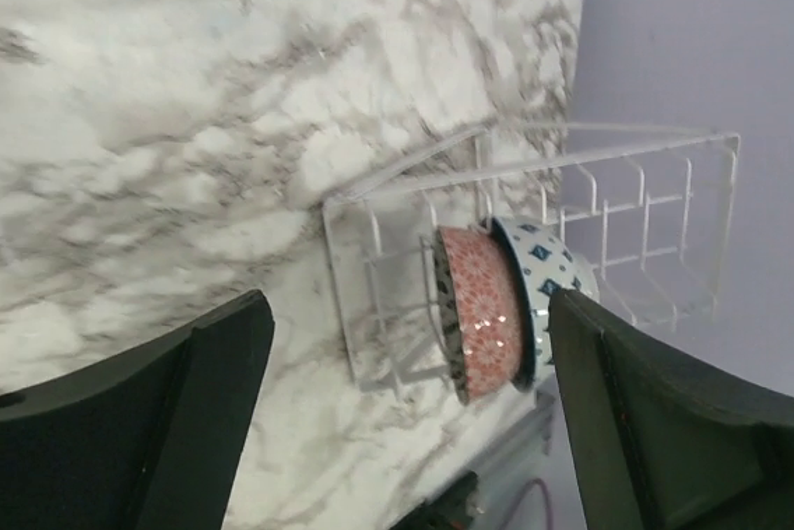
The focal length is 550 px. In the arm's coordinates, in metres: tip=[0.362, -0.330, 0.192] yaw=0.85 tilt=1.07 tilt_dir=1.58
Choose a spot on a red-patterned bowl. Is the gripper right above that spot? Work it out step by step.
Red-patterned bowl: at (481, 312)
Spot straight below the gripper: (106, 218)
Error right in the image ≈ 0.138 m
Error up in the image ≈ -0.063 m
Image right, in the arm's axes = (cos(yaw), sin(yaw)) = (cos(0.85), sin(0.85)) = (0.660, 0.751)
Image up, in the arm's axes = (-sin(yaw), cos(yaw)) = (-0.751, 0.660)
Move = error right × image right + error up × image up = 0.138 × (0.660, 0.751) + (-0.063) × (-0.751, 0.660) = (0.138, 0.062) m
New position = tip + move = (0.362, -0.330) + (0.138, 0.062) = (0.500, -0.268) m
Length of the move = √(0.138² + 0.062²) = 0.151 m
Lined up (within 0.02 m)? 0.151 ≥ 0.02, so no
